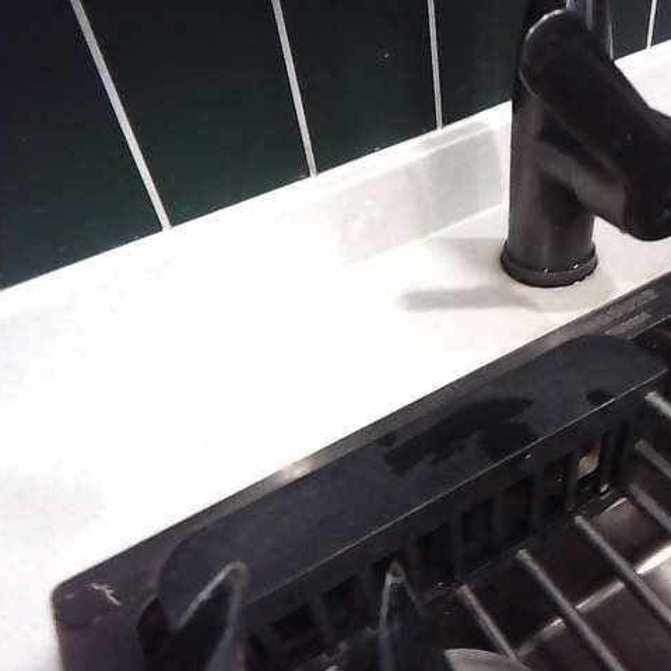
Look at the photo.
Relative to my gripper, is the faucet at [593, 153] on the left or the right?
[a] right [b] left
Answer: a
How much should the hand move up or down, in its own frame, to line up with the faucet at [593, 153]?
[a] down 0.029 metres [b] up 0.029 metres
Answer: b
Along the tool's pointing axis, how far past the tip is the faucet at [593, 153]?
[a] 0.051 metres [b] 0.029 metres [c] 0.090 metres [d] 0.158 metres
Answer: d
